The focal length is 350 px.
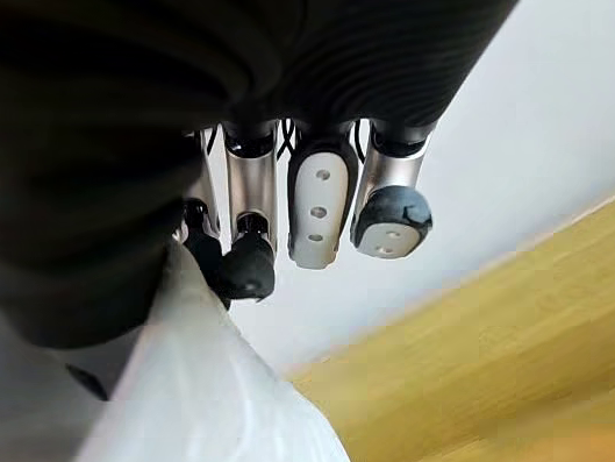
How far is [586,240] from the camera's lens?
0.151 metres

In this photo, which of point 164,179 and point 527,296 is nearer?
point 164,179

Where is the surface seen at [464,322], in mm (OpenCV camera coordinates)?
(71, 42, 165)

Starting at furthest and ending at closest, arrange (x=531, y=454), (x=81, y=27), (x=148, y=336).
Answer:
(x=531, y=454)
(x=148, y=336)
(x=81, y=27)

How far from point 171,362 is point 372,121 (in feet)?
0.225

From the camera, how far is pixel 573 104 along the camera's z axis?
16.8 centimetres

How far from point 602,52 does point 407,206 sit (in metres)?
0.136

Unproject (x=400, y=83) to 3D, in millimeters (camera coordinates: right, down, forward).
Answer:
(17, -27, 67)

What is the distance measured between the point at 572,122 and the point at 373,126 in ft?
0.434

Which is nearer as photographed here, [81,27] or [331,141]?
[81,27]

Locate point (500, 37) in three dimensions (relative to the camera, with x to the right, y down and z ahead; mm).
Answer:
(85, -86, 166)

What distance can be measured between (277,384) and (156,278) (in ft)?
0.135

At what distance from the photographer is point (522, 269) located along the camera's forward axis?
0.158 m

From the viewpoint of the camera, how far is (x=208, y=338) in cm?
6.8

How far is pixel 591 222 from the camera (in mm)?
153

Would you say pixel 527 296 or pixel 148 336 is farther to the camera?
pixel 527 296

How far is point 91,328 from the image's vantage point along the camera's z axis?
0.187 feet

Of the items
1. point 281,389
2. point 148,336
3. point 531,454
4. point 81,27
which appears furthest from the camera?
point 531,454

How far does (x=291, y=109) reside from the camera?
2.92 inches

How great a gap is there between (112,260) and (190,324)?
0.021 m

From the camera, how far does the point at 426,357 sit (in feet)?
0.557

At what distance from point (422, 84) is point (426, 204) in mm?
42

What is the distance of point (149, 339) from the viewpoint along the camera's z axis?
6.0 cm
